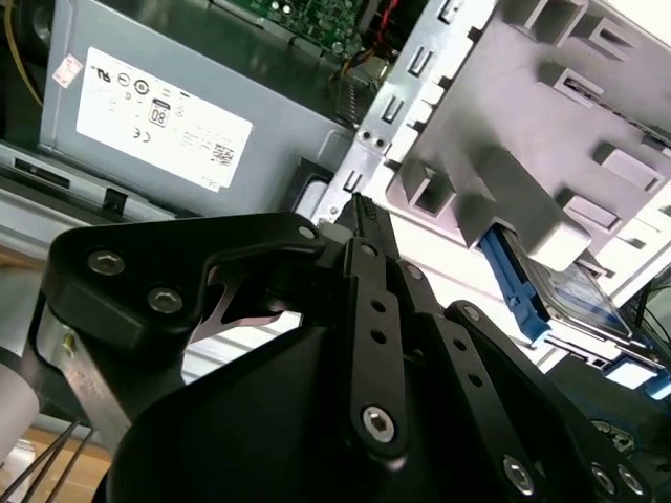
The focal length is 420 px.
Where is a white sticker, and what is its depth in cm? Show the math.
Position in the image: (133, 112)
Opposite edges: (83, 89), (240, 157)
Apparent size = √((240 - 83)² + (157 - 89)²) = 171 px
Actual size ≈ 7.7 cm
Distance from the camera = focal length × actual size / apparent size = 420 × 7.7 / 171 = 18.9 cm
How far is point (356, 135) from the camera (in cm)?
18.7
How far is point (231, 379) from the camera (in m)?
0.069
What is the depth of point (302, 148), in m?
0.203
